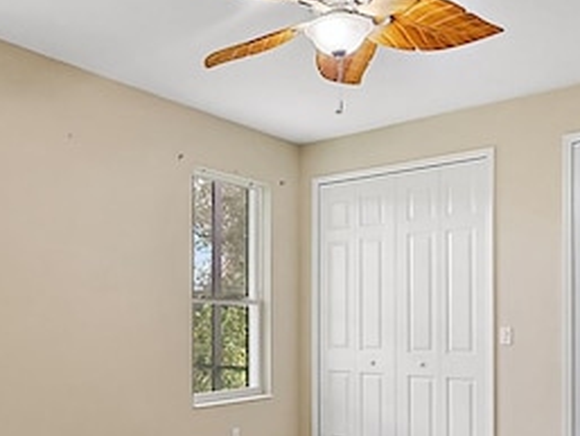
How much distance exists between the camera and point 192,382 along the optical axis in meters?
4.64

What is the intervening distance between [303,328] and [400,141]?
1.73 m

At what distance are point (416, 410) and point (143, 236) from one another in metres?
2.41

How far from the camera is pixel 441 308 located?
496 cm

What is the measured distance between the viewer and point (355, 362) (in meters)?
5.37

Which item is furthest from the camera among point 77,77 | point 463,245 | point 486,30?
point 463,245

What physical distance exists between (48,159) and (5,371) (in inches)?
48.7

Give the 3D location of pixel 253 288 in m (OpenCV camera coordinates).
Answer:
(-0.30, 0.59, 5.41)

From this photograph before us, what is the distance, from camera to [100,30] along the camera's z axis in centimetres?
361

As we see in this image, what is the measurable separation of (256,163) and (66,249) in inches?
76.1

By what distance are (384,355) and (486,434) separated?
38.3 inches

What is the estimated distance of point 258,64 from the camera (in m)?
4.08

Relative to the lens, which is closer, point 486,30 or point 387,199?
point 486,30

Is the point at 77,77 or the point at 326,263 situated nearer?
the point at 77,77

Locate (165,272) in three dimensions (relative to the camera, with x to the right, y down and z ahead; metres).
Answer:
(-0.86, 0.38, 4.55)

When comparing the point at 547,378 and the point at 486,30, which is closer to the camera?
the point at 486,30

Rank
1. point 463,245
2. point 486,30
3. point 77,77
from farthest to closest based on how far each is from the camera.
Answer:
1. point 463,245
2. point 77,77
3. point 486,30

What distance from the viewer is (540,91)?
464 cm

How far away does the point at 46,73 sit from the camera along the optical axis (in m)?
3.95

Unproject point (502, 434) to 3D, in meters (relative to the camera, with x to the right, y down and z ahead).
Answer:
(1.46, 1.50, 4.53)

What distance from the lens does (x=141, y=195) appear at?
445cm

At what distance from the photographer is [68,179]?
400 cm

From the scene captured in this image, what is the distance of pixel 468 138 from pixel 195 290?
7.36 feet
